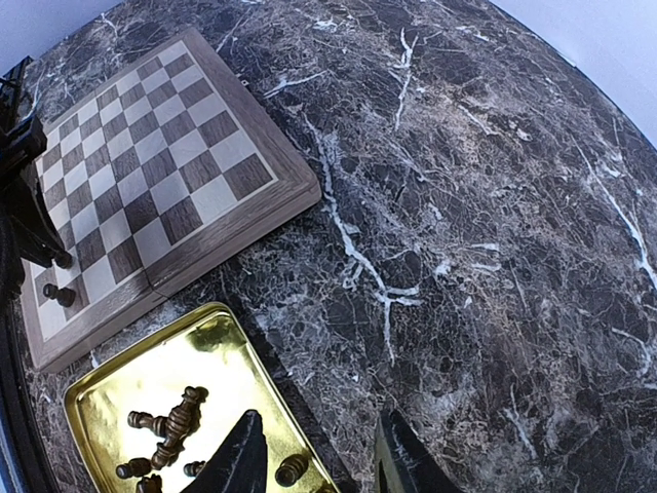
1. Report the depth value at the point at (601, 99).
11.7 in
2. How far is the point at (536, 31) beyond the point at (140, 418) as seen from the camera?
6.0 in
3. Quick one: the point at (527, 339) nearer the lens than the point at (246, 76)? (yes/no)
yes
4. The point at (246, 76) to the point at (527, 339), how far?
14.3 in
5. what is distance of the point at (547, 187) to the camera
10.4 in
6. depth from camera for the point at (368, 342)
9.2 in
